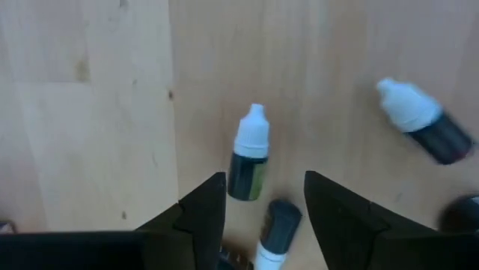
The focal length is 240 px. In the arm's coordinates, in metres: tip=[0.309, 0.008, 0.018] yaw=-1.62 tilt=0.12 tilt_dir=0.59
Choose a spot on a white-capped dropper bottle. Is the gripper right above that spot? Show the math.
White-capped dropper bottle: pixel (251, 153)
Spot straight below the gripper: (263, 171)
Offset right in the image ≈ -0.006 m
Offset up in the image ≈ 0.010 m
Image right, in the arm's axes = (cos(yaw), sin(yaw)) = (cos(-1.62), sin(-1.62)) = (-0.049, -0.999)
Image up, in the arm's axes = (-sin(yaw), cos(yaw)) = (0.999, -0.049)
Move = offset right × image right + offset up × image up = -0.006 × (-0.049, -0.999) + 0.010 × (0.999, -0.049) = (0.010, 0.006) m
Target = tip + move = (0.309, 0.008) + (0.010, 0.006) = (0.319, 0.014) m
Length of the move = √(0.010² + 0.006²) = 0.012 m
Lined up (within 0.02 m)? 0.012 < 0.02, so yes
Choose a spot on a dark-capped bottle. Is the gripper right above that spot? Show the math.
Dark-capped bottle: pixel (276, 232)
Spot straight below the gripper: (263, 171)
Offset right in the image ≈ 0.007 m
Offset up in the image ≈ -0.036 m
Image right, in the arm's axes = (cos(yaw), sin(yaw)) = (cos(-1.62), sin(-1.62)) = (-0.049, -0.999)
Image up, in the arm's axes = (-sin(yaw), cos(yaw)) = (0.999, -0.049)
Move = offset right × image right + offset up × image up = 0.007 × (-0.049, -0.999) + (-0.036) × (0.999, -0.049) = (-0.036, -0.005) m
Target = tip + move = (0.309, 0.008) + (-0.036, -0.005) = (0.273, 0.003) m
Length of the move = √((-0.036)² + (-0.005)²) = 0.036 m
Lined up (within 0.02 m)? 0.036 ≥ 0.02, so no
